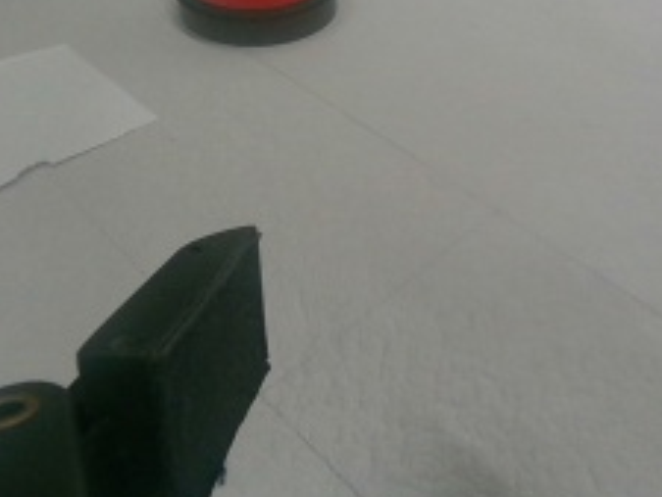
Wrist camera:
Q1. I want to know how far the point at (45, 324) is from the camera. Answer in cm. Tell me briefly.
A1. The camera sees the point at (45, 324) at a depth of 17.7 cm.

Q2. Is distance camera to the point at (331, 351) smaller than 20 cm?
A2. Yes

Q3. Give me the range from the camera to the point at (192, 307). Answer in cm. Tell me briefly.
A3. The point at (192, 307) is at a depth of 7.9 cm.

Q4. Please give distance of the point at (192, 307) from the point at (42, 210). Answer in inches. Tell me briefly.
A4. The distance separating the point at (192, 307) and the point at (42, 210) is roughly 5.8 in.

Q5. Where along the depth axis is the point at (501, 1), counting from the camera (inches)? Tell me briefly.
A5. In this image, the depth of the point at (501, 1) is roughly 11.5 in.

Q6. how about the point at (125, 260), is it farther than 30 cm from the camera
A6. No

